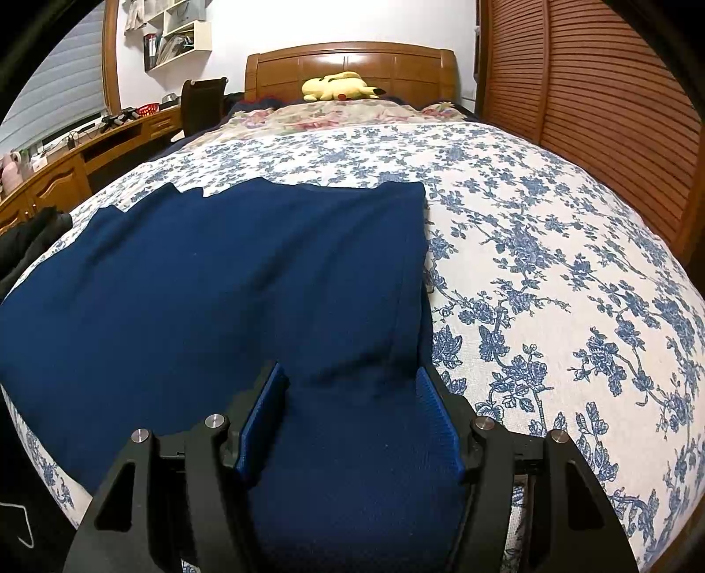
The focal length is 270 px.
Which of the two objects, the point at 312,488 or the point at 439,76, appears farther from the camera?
the point at 439,76

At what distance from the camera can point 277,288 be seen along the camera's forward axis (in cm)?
16.3

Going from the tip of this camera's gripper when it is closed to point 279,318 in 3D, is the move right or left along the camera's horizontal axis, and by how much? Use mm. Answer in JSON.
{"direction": "left", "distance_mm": 41}

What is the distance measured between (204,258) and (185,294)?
39mm

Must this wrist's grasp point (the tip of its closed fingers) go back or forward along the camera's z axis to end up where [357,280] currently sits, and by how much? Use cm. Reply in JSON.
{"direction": "forward", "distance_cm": 3.4}

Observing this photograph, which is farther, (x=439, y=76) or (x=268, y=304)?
(x=439, y=76)

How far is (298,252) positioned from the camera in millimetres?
185

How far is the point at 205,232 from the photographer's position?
21.9cm

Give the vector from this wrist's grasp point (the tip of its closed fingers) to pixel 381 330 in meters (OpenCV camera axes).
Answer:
(0.014, -0.020, 0.007)

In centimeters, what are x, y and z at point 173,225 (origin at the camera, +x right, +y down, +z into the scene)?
(-18.7, -7.8, 23.5)

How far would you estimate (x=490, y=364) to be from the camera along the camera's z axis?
13.2 cm

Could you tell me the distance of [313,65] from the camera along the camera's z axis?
4.142 feet

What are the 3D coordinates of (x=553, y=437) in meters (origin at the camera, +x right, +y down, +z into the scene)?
(0.061, 0.041, 0.057)

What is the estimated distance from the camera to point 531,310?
0.158m

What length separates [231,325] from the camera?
0.144 metres

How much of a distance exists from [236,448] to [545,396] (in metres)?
0.138

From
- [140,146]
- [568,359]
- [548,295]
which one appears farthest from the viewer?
[140,146]

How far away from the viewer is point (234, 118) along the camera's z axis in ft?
3.801

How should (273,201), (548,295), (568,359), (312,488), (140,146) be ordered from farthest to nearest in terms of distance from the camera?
(140,146)
(273,201)
(548,295)
(568,359)
(312,488)

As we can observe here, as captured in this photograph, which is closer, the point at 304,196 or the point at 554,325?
the point at 554,325

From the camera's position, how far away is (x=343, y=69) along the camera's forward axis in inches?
50.16

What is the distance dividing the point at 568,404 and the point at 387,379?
0.098 m

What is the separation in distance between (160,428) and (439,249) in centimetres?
23.5

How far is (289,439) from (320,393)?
0.084 ft

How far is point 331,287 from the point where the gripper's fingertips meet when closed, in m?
0.055

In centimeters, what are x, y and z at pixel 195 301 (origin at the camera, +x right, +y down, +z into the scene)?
(-10.0, 0.2, 15.6)

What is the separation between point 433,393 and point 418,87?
6.194 ft
